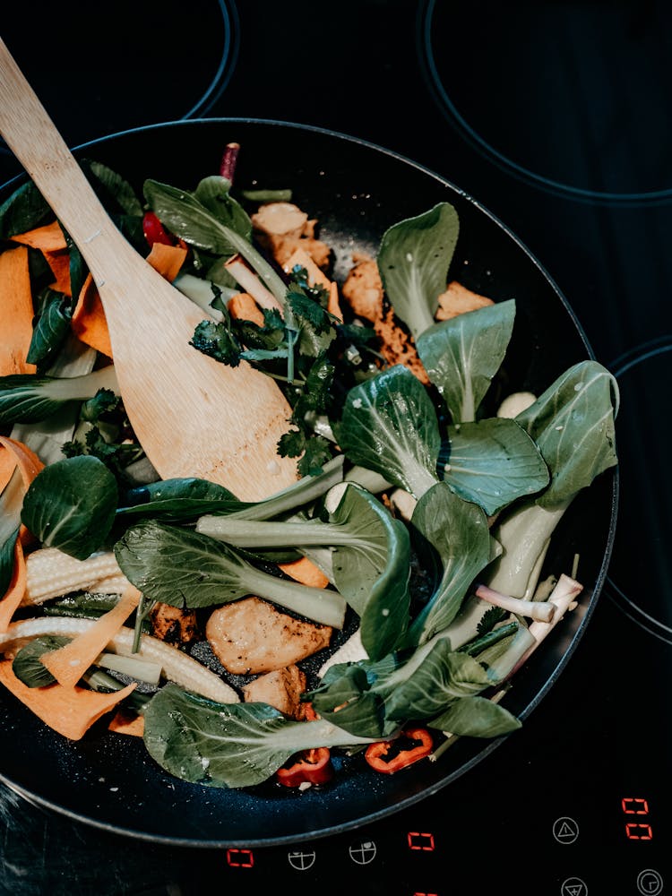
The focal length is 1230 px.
Prompt: What distance is the spot at pixel (326,34) from the camera at?
Response: 21.7 in

Prompt: Camera distance of the red chili pepper at (400,754)?
Response: 18.0 in

Prompt: Could you estimate how far the chicken piece at (380,316) is from the camera?
Response: 20.1 in

Prompt: Please determine how far apart the green leafy vegetable at (567,462) and the red chili pepper at (400,754) are.
Response: 4.9 in

Prompt: How far does the camera sit from the sliced baby corn at (69,574)?
Response: 18.5 in

Prompt: How far apart, point to point, are the chicken piece at (380,316) and the spot at pixel (539,616)?
Response: 5.6 in

Prompt: does the green leafy vegetable at (567,462) exceed 7 in in distance from the camera
Response: yep

Prompt: is the spot at pixel (397,751) closer than 12 in to the camera
Response: nope

